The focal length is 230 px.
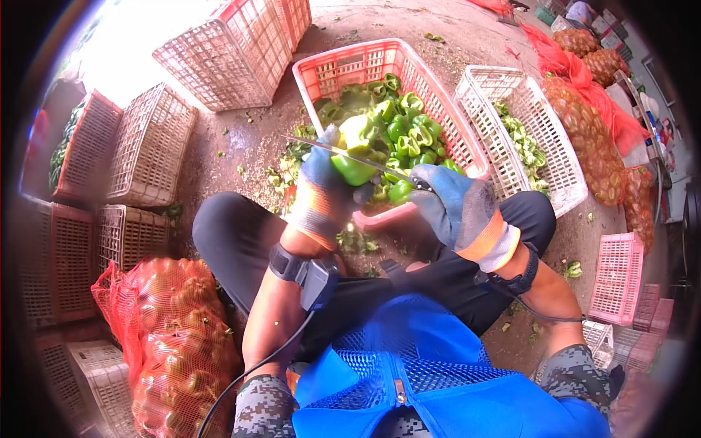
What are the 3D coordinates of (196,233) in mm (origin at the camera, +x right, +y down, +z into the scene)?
(-244, -1, 276)

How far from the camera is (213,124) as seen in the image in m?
0.755

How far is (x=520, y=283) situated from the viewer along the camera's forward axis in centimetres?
23.3

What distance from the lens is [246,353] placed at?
0.279m

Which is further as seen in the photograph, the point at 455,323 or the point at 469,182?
the point at 455,323

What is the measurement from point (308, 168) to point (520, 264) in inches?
11.25

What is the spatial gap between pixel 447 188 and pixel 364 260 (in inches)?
20.88

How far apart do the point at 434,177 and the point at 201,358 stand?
2.165 ft

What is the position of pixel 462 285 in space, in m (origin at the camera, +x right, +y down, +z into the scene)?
(0.195, 0.097, 0.383)

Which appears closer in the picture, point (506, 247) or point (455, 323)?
point (506, 247)

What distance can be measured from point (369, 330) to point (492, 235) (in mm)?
255

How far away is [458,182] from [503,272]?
5.19 inches

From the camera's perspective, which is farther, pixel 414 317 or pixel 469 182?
pixel 414 317

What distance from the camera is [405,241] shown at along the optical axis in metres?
0.732

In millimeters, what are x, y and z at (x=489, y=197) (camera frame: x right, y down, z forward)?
(151, -41, 223)

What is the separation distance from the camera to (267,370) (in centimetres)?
24.7

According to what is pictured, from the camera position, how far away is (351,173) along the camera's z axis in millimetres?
243

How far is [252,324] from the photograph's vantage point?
27.6cm

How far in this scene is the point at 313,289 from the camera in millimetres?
243

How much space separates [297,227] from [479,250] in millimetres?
207

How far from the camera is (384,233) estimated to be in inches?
28.92
